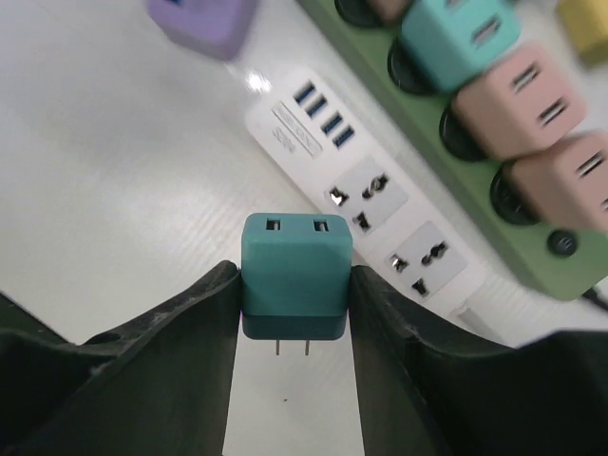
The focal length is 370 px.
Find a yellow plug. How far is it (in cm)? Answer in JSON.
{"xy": [583, 16], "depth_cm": 20.1}
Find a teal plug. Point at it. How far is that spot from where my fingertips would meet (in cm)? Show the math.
Where the fingertips would meet: at (295, 271), depth ~ 14.9 cm
Teal plug: at (296, 256), depth ~ 13.6 cm
Ahead = object depth - fingertip depth = 13.6 - 14.9 = -1.3 cm
Right of the fingertips ~ 0.1 cm
Down from the fingertips ~ -0.7 cm
Straight-line distance = sqrt(ahead**2 + right**2 + down**2) = sqrt((-1.3)**2 + 0.1**2 + (-0.7)**2) = 1.5 cm
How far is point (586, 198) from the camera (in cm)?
15.3
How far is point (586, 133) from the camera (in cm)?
15.2
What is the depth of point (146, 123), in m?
0.232
